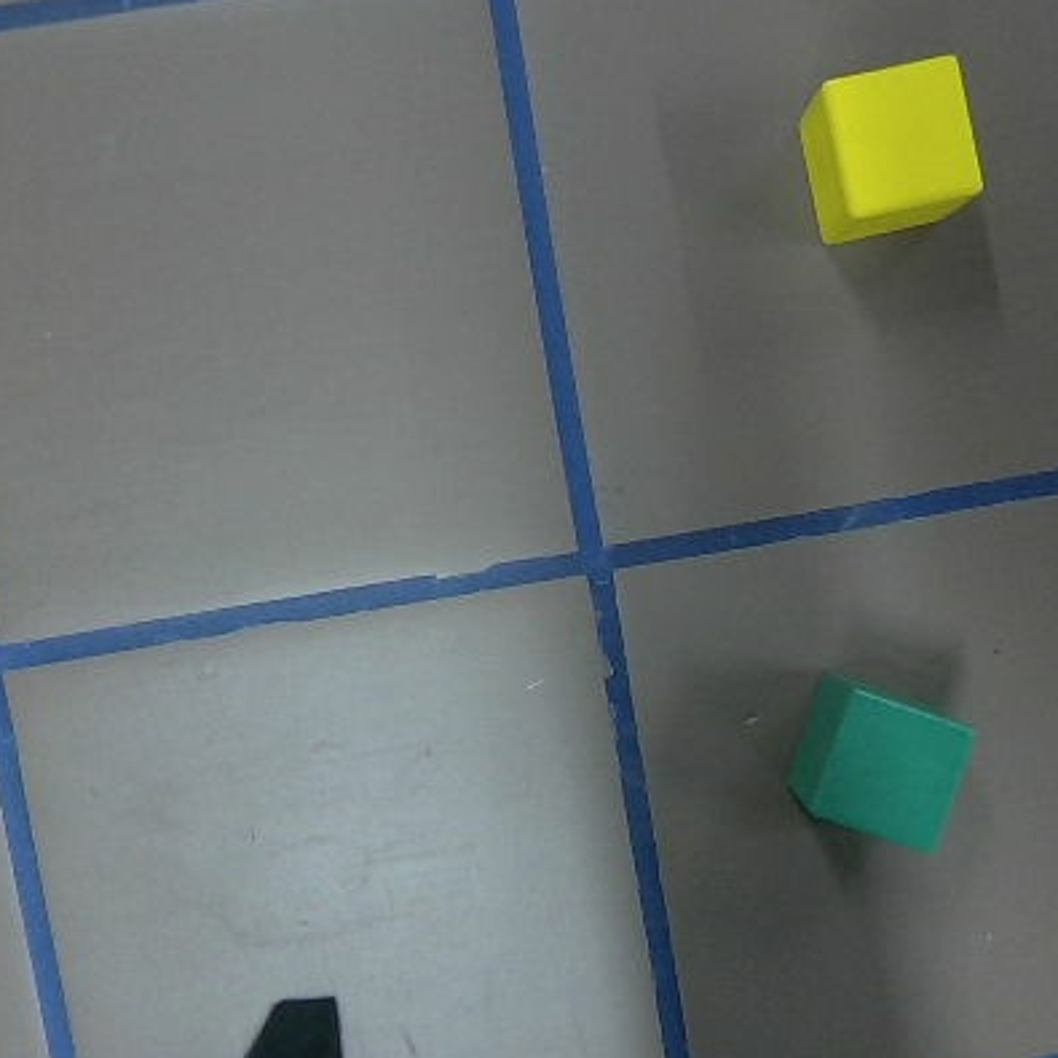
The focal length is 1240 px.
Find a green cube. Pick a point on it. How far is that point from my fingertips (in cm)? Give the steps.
Where the fingertips would meet: pixel (711, 1018), depth ≈ 16.0 cm
Green cube: pixel (879, 767), depth ≈ 44.6 cm
Ahead = object depth - fingertip depth = 44.6 - 16.0 = 28.6 cm
Right of the fingertips ≈ 8.2 cm
Down from the fingertips ≈ 1.2 cm
Total distance = √(ahead² + right² + down²) = √(28.6² + 8.2² + 1.2²) = 29.8 cm
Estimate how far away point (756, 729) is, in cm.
49.6
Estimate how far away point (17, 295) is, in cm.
47.0
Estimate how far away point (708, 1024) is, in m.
0.50
